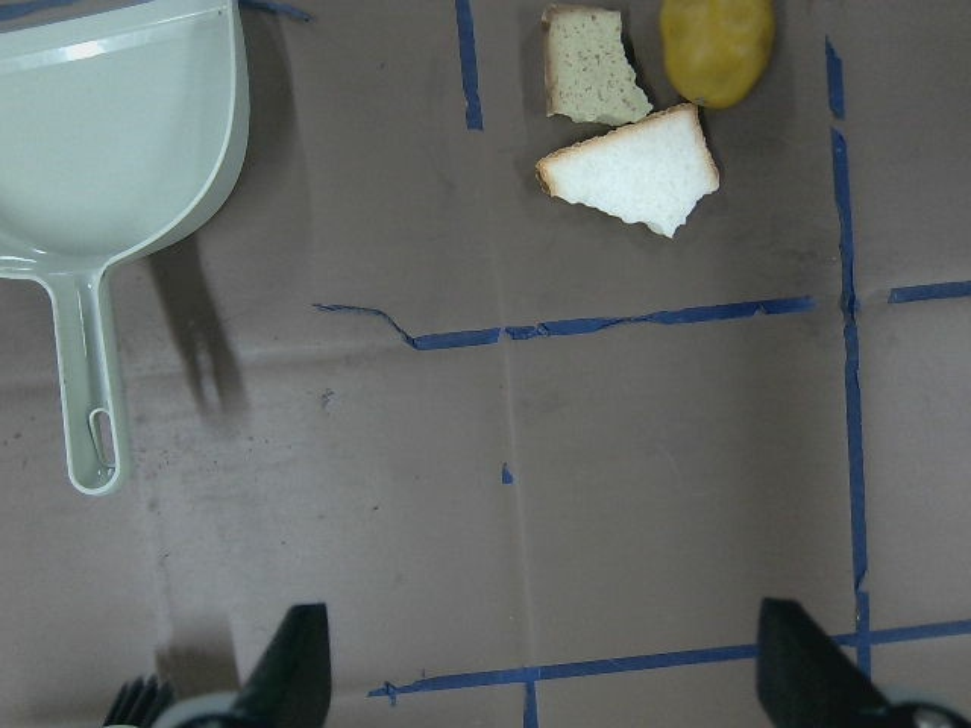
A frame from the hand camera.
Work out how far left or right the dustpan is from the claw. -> I need to move sideways to line up with the dustpan, and the move is 9.6 in left.
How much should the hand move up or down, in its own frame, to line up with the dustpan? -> To line the gripper up with the dustpan in its own frame, it must move 7.6 in up.
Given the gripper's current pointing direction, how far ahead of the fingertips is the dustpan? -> Moving straight along its axis, the tool tip reaches the level of the dustpan after 12.3 in.
